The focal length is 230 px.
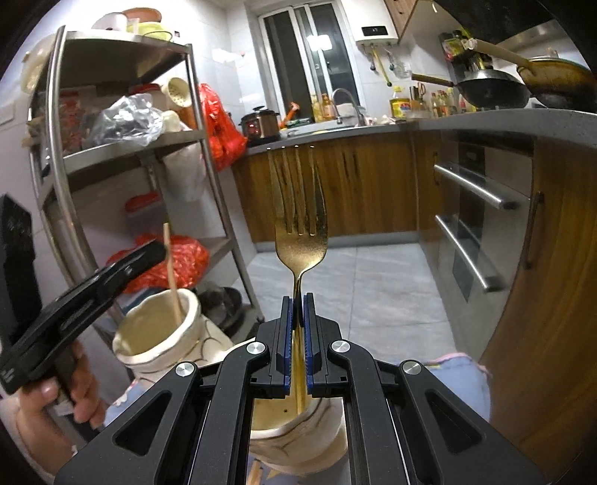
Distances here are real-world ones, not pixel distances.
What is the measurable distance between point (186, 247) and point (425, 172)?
1121 mm

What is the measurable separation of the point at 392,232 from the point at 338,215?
374mm

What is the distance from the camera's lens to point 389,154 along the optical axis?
3.941 feet

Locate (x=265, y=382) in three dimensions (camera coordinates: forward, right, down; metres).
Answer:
(0.065, -0.011, 0.044)

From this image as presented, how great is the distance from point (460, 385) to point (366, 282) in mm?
1045

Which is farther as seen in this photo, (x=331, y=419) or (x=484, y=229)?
(x=484, y=229)

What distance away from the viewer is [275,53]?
1.560 meters

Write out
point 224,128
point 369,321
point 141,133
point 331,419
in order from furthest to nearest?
point 224,128 → point 369,321 → point 141,133 → point 331,419

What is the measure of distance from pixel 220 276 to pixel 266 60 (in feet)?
6.287

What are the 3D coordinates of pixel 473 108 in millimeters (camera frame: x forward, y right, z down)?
(864, 1020, -807)

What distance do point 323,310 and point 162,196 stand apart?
930mm

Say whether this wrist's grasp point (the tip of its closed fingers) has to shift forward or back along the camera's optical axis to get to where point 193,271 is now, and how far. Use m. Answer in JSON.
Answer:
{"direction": "forward", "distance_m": 0.494}

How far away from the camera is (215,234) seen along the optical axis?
129.9cm

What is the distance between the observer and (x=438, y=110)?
1.112 meters

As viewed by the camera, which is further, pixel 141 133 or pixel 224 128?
pixel 224 128

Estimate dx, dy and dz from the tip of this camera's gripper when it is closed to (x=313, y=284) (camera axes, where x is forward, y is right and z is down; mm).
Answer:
(1156, 81, 174)

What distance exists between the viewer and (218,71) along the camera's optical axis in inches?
50.68

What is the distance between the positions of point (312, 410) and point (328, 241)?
1.502 metres

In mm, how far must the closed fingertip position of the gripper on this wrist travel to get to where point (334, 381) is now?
65

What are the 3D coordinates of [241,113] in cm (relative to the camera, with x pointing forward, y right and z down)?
(163.5, -47.5, -110.6)

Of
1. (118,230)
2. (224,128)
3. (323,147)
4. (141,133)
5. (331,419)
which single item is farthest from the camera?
(323,147)

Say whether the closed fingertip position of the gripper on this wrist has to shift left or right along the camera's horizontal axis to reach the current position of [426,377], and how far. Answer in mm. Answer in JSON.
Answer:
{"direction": "right", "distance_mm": 40}

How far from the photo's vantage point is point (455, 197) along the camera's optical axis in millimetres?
663

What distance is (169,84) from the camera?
0.816m

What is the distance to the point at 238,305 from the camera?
3.021ft

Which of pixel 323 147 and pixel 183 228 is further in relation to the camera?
pixel 323 147

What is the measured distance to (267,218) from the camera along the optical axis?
161.0cm
